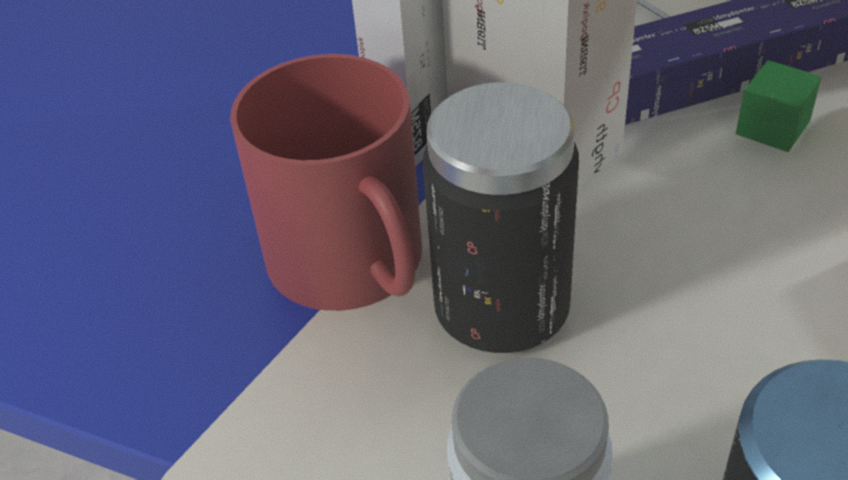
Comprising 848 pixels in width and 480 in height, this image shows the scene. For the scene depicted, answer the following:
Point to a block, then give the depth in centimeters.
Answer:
(777, 105), 61.7 centimeters

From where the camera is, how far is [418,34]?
0.589m

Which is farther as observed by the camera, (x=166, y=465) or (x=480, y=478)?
(x=166, y=465)

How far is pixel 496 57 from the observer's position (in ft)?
1.904

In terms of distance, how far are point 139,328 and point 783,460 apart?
1.150 ft

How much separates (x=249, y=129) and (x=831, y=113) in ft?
1.222

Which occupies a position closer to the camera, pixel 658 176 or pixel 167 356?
pixel 167 356

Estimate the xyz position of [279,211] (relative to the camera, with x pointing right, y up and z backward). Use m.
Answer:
(-0.073, 0.014, -0.519)

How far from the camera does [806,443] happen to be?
359mm

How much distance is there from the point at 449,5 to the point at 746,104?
19.5cm

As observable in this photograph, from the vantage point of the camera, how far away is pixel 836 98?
2.194 ft

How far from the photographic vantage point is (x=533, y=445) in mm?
368

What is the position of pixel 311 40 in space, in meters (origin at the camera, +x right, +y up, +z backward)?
(-0.083, 0.147, -0.754)

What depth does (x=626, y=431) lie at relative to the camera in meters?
0.497

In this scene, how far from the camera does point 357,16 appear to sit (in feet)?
1.926

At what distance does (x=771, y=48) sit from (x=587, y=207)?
0.566ft

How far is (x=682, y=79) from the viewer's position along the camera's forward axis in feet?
2.140

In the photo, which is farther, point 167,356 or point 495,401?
point 167,356
